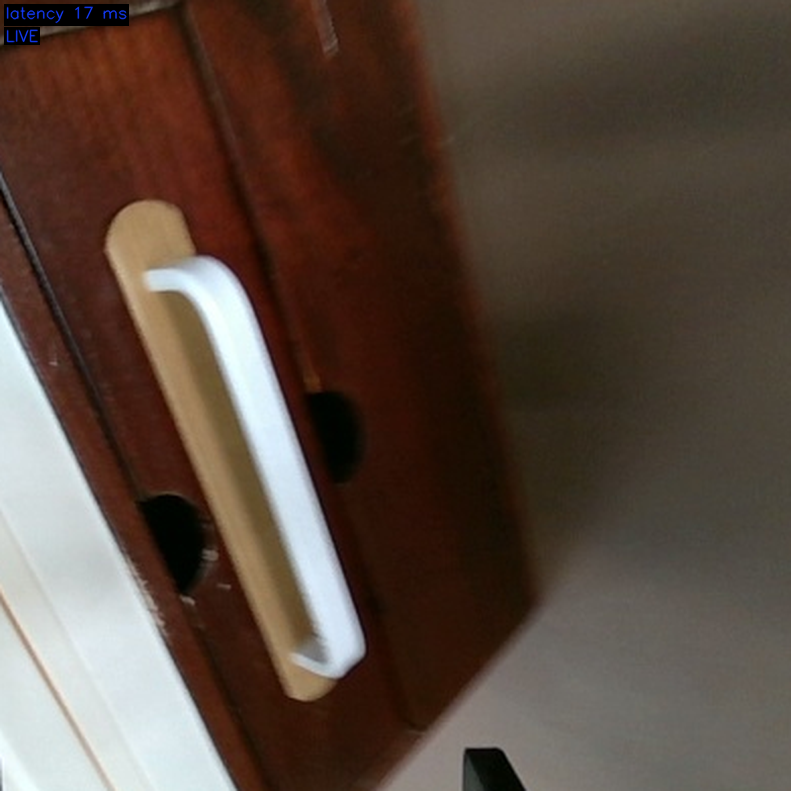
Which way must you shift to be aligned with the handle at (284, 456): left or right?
Right.
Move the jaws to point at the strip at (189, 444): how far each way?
Left 2.1 centimetres, up 4.4 centimetres.
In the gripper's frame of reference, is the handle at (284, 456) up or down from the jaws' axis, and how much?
Up 4.1 centimetres.
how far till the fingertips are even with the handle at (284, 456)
Approx. 11.0 centimetres.
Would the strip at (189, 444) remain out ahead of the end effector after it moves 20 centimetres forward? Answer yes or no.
No.
